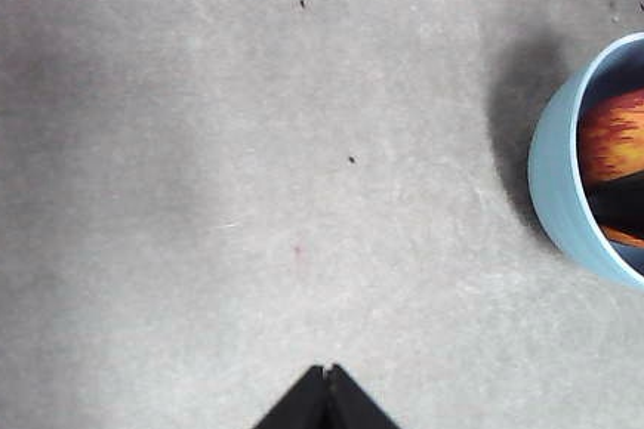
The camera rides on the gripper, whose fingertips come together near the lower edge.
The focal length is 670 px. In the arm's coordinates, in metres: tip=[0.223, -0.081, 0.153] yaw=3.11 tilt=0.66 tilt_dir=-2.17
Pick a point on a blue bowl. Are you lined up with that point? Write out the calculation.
Blue bowl: pixel (637, 61)
Spot straight below the gripper: (178, 396)
Error right in the picture: about 0.202 m
Error up in the picture: about 0.152 m
Picture right, in the arm's axes = (cos(yaw), sin(yaw)) = (cos(3.11), sin(3.11)) = (-1.000, 0.032)
Picture up, in the arm's axes = (-sin(yaw), cos(yaw)) = (-0.032, -1.000)
Move = error right * picture right + error up * picture up = 0.202 * (-1.000, 0.032) + 0.152 * (-0.032, -1.000) = (-0.207, -0.146) m
Goal = tip + move = (0.223, -0.081) + (-0.207, -0.146) = (0.016, -0.227) m
Distance to move = sqrt((-0.207)^2 + (-0.146)^2) = 0.253 m
Lined up (within 0.02 m)? 0.253 >= 0.02, so no
